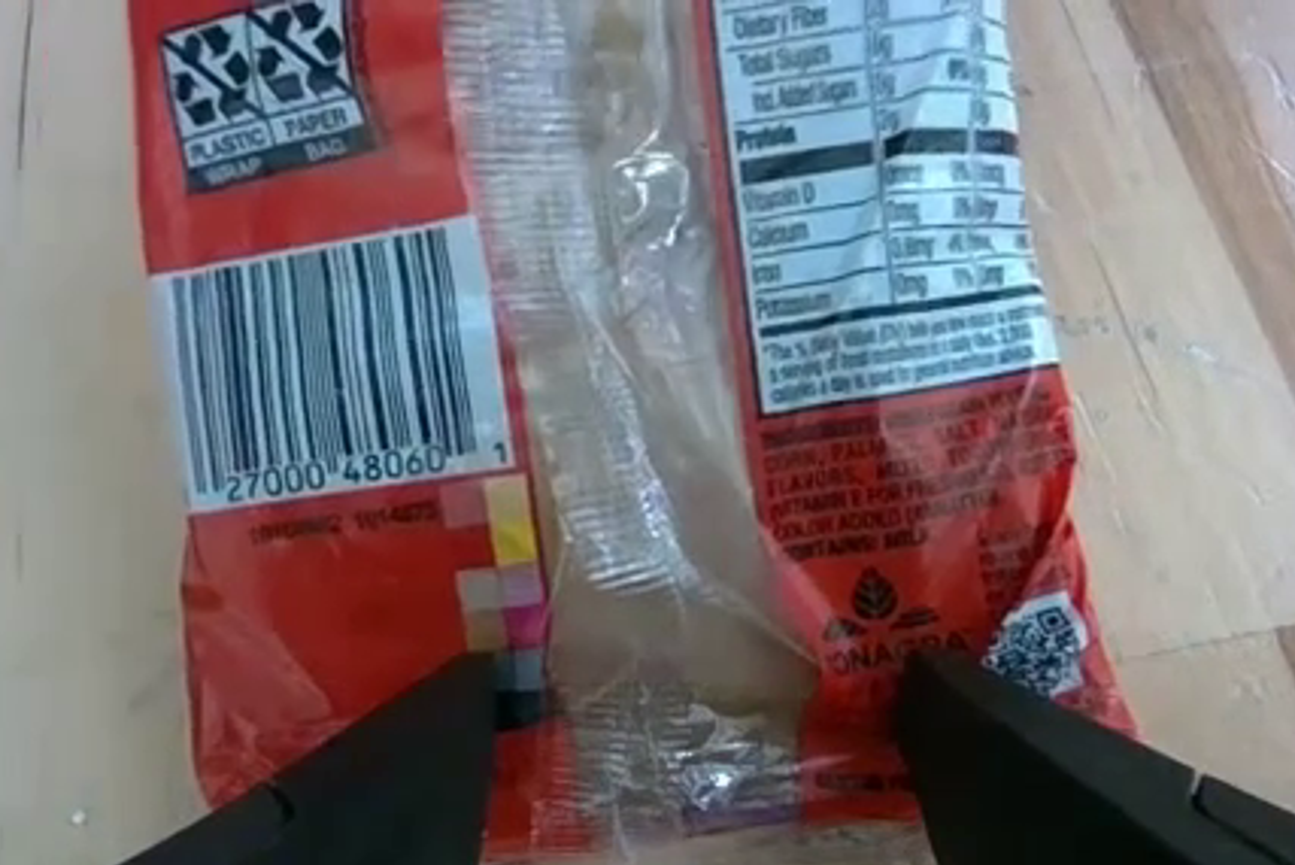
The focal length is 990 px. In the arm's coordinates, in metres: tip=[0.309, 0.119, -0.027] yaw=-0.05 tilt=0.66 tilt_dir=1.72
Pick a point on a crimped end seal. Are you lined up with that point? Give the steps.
Crimped end seal: pixel (683, 772)
Spot straight below the gripper: (730, 707)
Offset right in the image ≈ -0.003 m
Offset up in the image ≈ -0.008 m
Image right, in the arm's axes = (cos(yaw), sin(yaw)) = (cos(-0.05), sin(-0.05)) = (0.999, -0.050)
Image up, in the arm's axes = (-sin(yaw), cos(yaw)) = (0.050, 0.999)
Move = offset right × image right + offset up × image up = -0.003 × (0.999, -0.050) + (-0.008) × (0.050, 0.999) = (-0.003, -0.008) m
Goal = tip + move = (0.309, 0.119) + (-0.003, -0.008) = (0.306, 0.111) m
Length of the move = √((-0.003)² + (-0.008)²) = 0.009 m
Lined up (within 0.02 m)? 0.009 < 0.02, so yes
